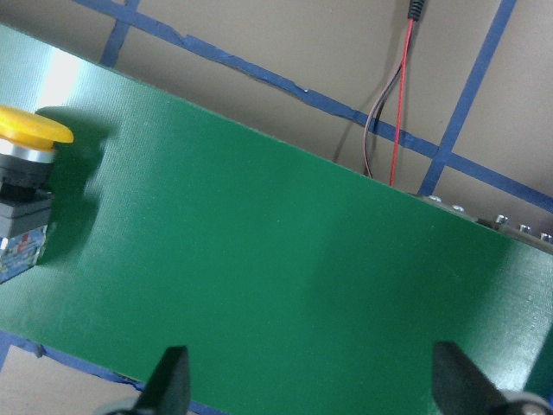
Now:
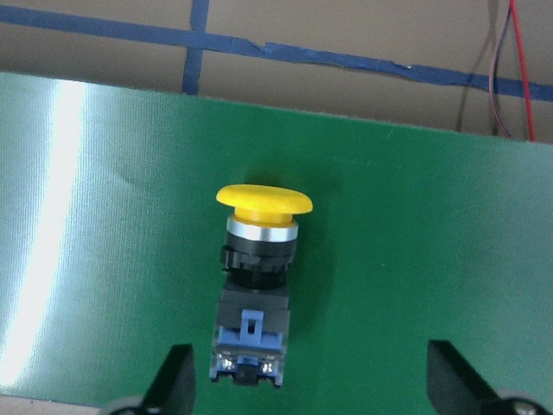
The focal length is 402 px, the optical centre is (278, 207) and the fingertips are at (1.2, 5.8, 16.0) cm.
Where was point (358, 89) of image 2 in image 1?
[257, 97]
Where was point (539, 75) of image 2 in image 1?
[416, 128]
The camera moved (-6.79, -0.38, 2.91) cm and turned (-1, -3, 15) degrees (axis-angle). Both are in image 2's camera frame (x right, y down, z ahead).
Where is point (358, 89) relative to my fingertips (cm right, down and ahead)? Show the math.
Same point in image 1: (257, 97)
Lens distortion: small
With the camera's turn undone = (257, 97) rotated by (1, 3, -15) degrees = (249, 96)
Shift in x = 249 − 358 = -109 px
Pixels from centre = 249 − 278 = -29 px
Depth = (focal length × move right − pixels from centre × move ahead) / shift = (402 × (-6.79) − (-29) × 2.91) / (-109) = (-2729.58 − (-84.39)) / (-109) = -2645.19 / (-109) = 24.3 cm
Right of the camera = (x − centre x) × depth / focal length = (358 − 278) × 24.3 / 402 = 4.8 cm
Down from the camera = (y − centre y) × depth / focal length = (89 − 207) × 24.3 / 402 = -7.1 cm
Offset = (right, down, depth) − fingertips = (4.8, -7.1, 24.3) − (1.2, 5.8, 16.0) = (3.6, -12.9, 8.3) cm
Between the fingers? no
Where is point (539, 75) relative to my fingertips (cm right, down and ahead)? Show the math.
Same point in image 1: (416, 128)
Lens distortion: small
With the camera's turn undone = (416, 128) rotated by (1, 3, -15) degrees = (414, 83)
Shift in x = 414 − 539 = -125 px
Pixels from centre = 414 − 278 = 136 px
Depth = (focal length × move right − pixels from centre × move ahead) / shift = (402 × (-6.79) − 136 × 2.91) / (-125) = (-2729.58 − 395.76) / (-125) = -3125.34 / (-125) = 25.0 cm
Right of the camera ≈ 16.4 cm
Down from the camera ≈ -8.3 cm
Offset = (right, down, depth) − fingertips = (16.4, -8.3, 25.0) − (1.2, 5.8, 16.0) = (15.2, -14.1, 9.0) cm
Between the fingers? no
